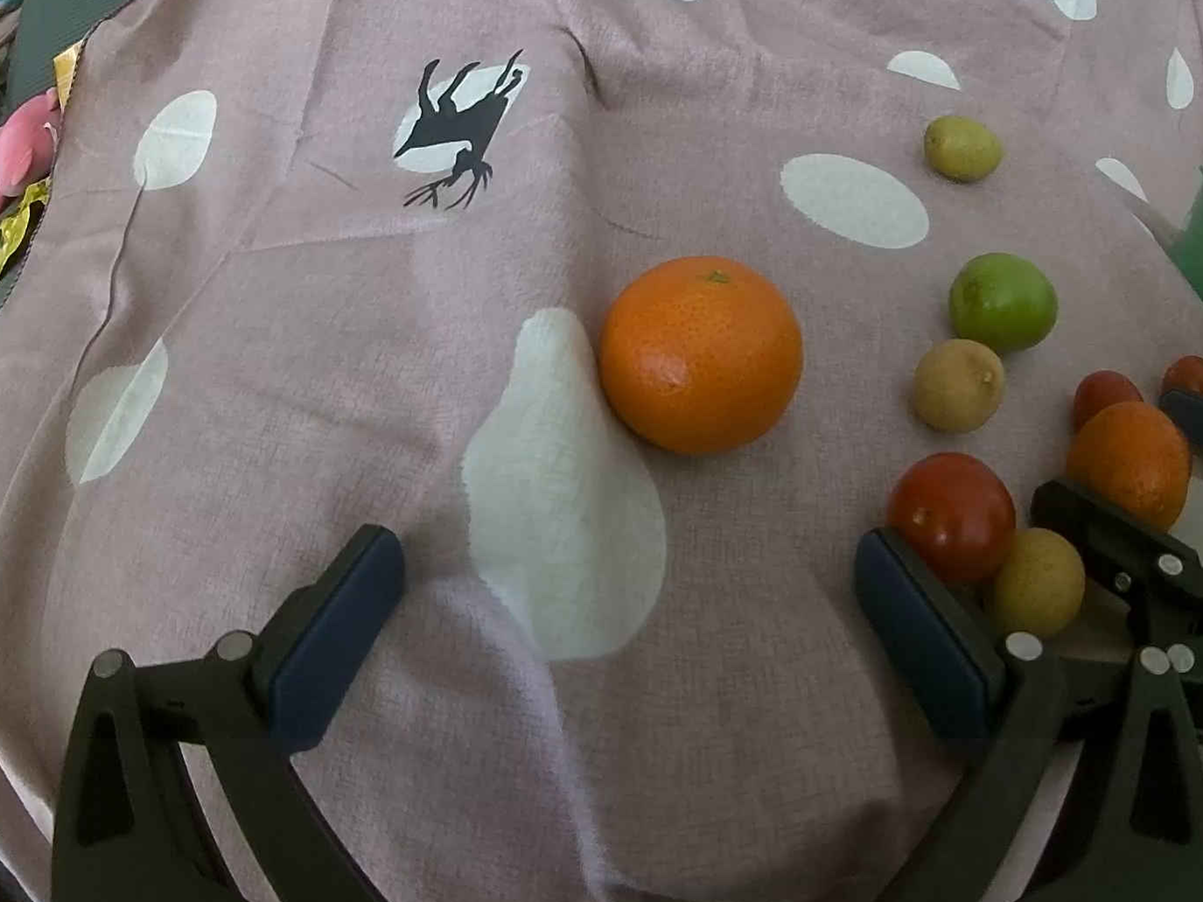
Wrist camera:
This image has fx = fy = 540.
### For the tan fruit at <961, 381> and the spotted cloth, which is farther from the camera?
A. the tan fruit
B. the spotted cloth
A

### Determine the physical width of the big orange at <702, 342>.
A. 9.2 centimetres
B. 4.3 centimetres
B

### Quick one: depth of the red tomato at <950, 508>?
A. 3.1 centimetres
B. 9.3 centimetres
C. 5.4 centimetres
B

